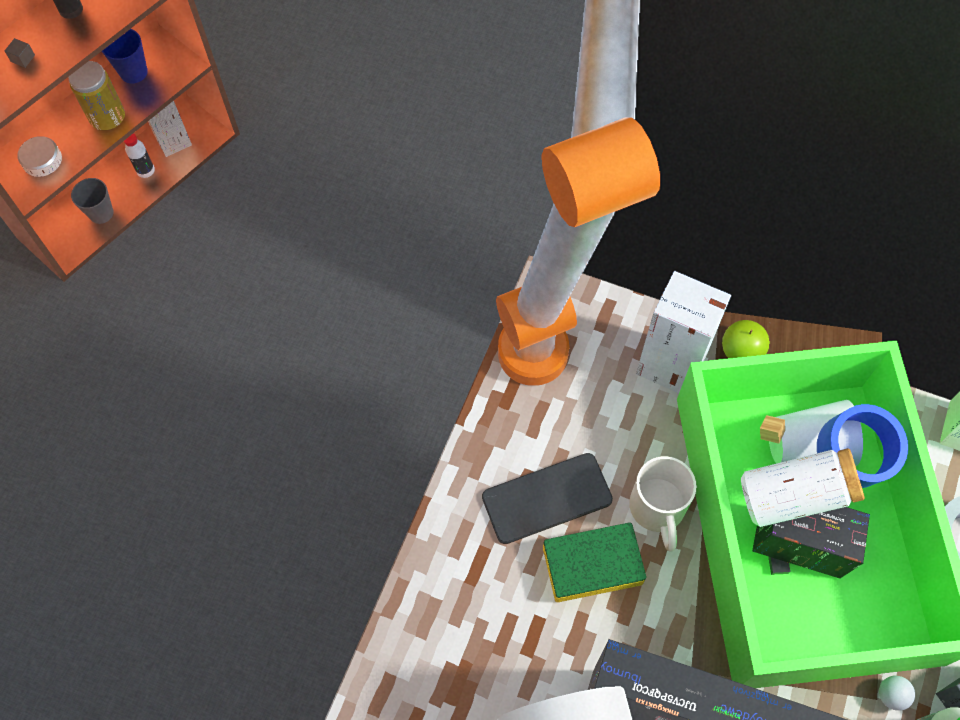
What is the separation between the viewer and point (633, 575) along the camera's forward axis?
4.570ft

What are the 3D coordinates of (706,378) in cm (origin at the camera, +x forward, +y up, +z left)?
(143.5, -2.3, -28.5)

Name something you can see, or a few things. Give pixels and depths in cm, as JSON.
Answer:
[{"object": "phone", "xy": [546, 498], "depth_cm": 146.0}, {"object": "block", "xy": [778, 566], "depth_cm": 141.4}]

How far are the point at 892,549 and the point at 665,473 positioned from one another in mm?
298

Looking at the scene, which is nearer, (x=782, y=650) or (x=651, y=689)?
(x=651, y=689)

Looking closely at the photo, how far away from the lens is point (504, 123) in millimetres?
2813

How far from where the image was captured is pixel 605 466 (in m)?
1.485

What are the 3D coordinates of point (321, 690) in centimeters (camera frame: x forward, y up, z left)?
(226.1, -65.6, 31.4)

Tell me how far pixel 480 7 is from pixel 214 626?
1.685 meters

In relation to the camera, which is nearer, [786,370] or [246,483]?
[786,370]

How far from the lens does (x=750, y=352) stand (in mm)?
1496

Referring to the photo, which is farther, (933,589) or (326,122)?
(326,122)

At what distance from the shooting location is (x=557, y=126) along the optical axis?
2.808 meters

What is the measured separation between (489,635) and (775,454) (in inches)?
16.88

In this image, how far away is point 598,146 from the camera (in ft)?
3.147

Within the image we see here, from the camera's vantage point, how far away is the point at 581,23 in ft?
9.639

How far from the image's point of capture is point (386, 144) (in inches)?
109.91

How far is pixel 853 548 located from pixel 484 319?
4.423ft
